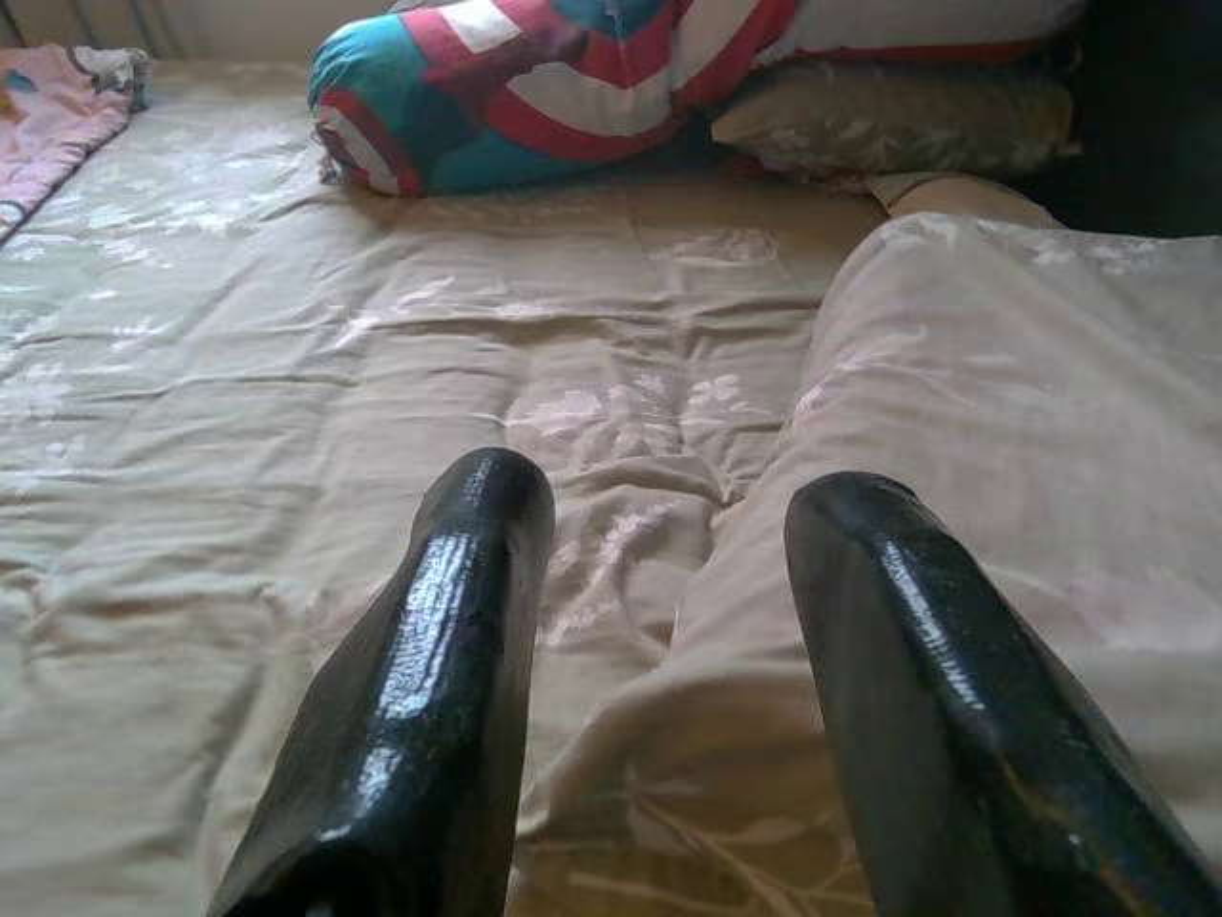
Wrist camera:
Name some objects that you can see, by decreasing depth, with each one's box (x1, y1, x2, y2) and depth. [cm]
- pink patterned cloth: [0, 46, 149, 245], 95.2 cm
- beige pillow: [712, 61, 1073, 178], 79.6 cm
- beige blanket: [514, 214, 1222, 917], 42.7 cm

